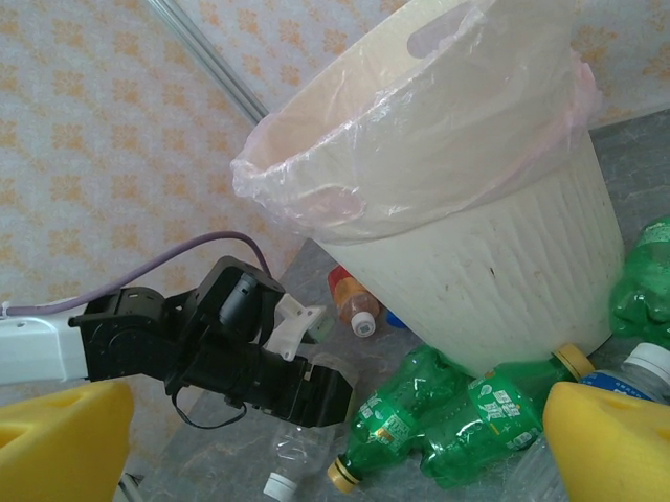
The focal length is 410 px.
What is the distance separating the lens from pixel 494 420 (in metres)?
0.317

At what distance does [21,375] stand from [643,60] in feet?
2.475

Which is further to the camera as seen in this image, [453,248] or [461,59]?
[453,248]

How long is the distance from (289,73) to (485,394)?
0.724 m

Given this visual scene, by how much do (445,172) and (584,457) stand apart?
0.176 m

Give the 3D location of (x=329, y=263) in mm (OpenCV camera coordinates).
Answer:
(-20, 30, 790)

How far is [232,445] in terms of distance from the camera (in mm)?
590

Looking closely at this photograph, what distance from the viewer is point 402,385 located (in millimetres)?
396

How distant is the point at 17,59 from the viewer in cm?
67.0

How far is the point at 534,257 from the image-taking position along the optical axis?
28.8cm

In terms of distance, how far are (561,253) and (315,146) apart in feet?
0.637

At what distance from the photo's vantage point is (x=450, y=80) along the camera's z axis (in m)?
0.209

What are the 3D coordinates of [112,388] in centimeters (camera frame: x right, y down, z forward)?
(-4.8, 3.0, 8.5)

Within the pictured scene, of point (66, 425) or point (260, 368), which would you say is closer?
point (66, 425)

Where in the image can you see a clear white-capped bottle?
(288, 460)

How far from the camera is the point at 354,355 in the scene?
1.827 feet

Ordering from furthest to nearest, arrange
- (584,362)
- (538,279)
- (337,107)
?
1. (337,107)
2. (584,362)
3. (538,279)

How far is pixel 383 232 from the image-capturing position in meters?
0.269
